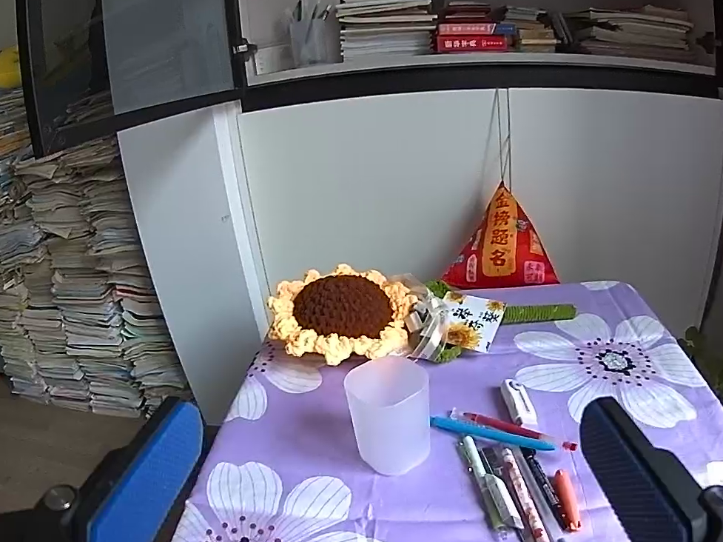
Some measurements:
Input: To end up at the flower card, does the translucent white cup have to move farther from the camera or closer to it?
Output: Farther
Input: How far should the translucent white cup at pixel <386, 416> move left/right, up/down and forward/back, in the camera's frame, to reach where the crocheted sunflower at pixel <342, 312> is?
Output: Left: 6.1 cm / up: 7.5 cm / forward: 19.3 cm
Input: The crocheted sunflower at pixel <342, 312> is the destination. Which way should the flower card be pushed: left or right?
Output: Left
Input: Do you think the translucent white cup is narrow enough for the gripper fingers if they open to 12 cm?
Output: Yep
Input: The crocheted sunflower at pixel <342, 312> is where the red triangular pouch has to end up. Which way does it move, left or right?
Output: Left
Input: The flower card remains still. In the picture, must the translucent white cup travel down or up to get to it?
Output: Up
